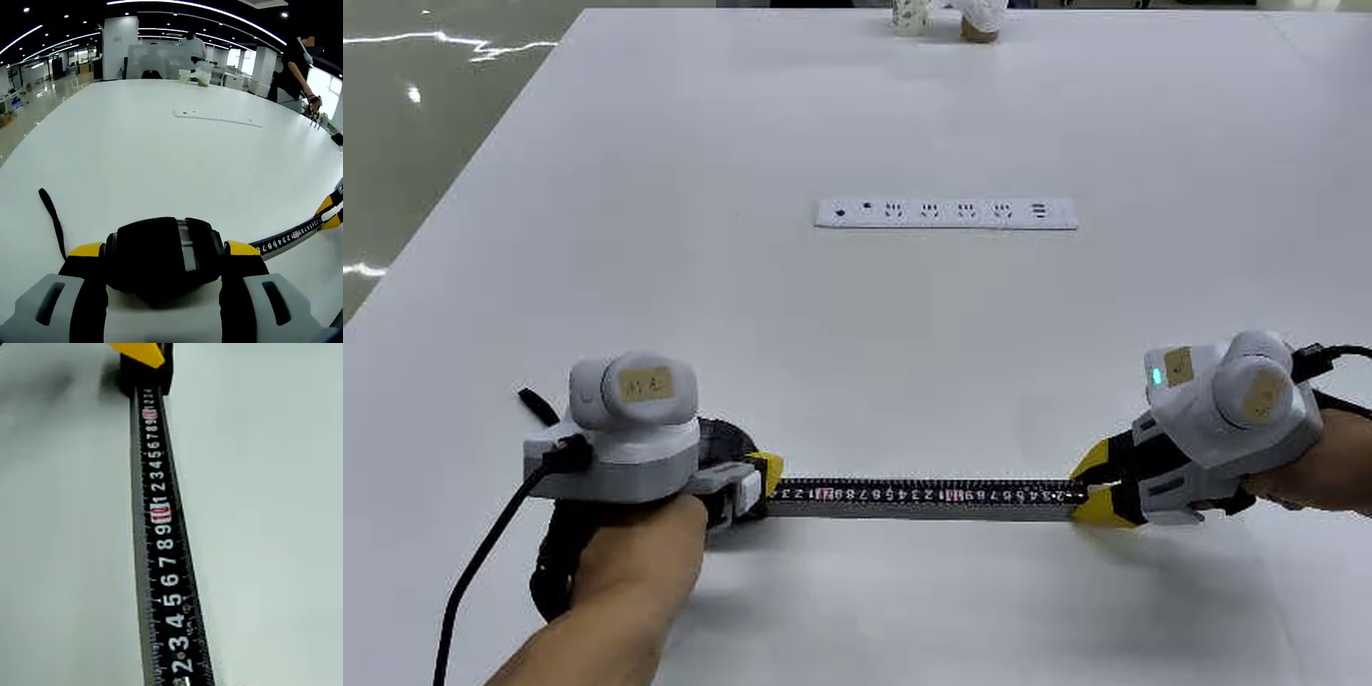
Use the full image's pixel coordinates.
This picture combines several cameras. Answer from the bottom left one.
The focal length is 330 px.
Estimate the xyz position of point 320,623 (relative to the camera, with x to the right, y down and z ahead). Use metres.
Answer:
(0.073, 0.053, 0.142)

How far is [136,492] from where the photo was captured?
0.189m

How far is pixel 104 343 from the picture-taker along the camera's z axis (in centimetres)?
37.8

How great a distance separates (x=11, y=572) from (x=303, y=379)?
0.324 meters

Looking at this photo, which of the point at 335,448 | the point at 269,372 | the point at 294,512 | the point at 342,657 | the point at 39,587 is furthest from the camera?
the point at 269,372

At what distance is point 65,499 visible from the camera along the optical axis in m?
0.194

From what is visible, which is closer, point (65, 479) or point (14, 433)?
point (65, 479)

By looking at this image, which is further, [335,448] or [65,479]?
[335,448]

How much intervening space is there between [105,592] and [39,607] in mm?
35

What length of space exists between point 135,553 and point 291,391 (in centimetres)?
22.9

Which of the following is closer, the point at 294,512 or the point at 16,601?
the point at 16,601

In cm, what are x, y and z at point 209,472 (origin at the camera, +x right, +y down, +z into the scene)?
(2.4, -2.7, 20.9)

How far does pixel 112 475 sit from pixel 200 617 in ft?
0.372

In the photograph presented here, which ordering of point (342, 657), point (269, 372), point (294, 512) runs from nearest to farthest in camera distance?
point (342, 657) → point (294, 512) → point (269, 372)

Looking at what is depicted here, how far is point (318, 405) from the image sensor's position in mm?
274

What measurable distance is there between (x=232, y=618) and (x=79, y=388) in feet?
0.828

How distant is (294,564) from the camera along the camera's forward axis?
16.4 cm

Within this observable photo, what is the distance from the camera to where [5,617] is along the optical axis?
144mm

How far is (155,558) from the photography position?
0.505 ft

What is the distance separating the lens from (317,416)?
0.261 meters

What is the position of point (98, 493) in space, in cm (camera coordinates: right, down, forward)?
(-4.5, -1.3, 19.7)

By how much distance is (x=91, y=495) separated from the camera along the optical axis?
19.6 centimetres

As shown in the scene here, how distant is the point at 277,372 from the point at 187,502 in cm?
21.6
